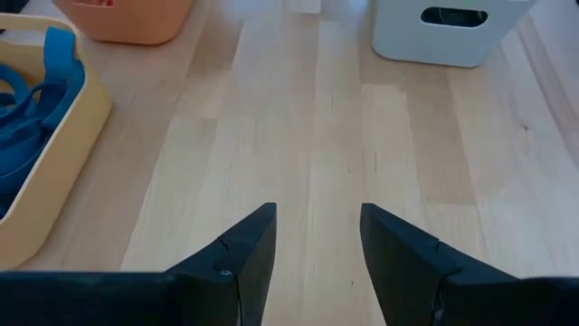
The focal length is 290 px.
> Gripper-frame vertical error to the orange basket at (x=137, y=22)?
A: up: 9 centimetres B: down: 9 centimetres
A
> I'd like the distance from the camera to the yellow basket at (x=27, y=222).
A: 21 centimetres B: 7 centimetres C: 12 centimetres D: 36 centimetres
A
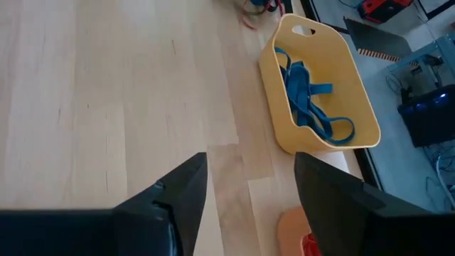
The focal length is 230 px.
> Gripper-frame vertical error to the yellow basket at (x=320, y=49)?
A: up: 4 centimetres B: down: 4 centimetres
A
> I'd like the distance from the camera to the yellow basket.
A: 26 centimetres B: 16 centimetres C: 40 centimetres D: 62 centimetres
C
